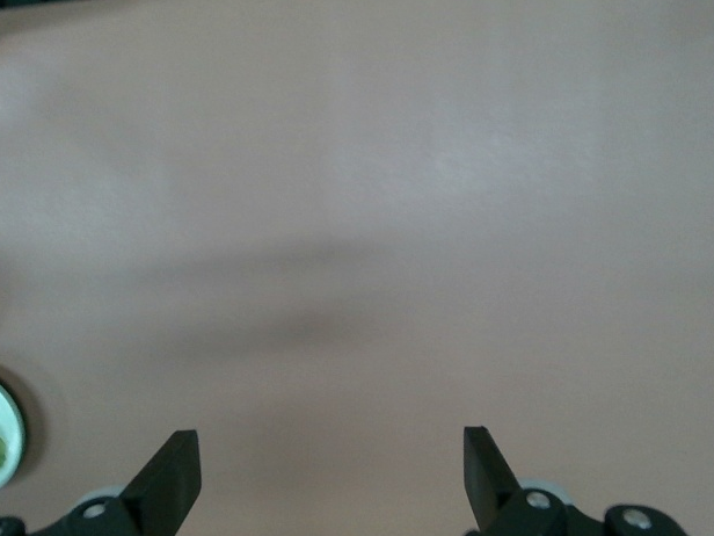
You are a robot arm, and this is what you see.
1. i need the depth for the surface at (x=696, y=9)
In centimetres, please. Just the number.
49.1
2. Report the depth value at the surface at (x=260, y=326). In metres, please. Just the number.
0.586
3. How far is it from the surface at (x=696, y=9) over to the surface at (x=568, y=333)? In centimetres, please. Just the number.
39.0
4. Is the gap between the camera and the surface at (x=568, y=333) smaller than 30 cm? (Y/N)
N
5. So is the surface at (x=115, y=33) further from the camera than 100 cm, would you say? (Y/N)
N
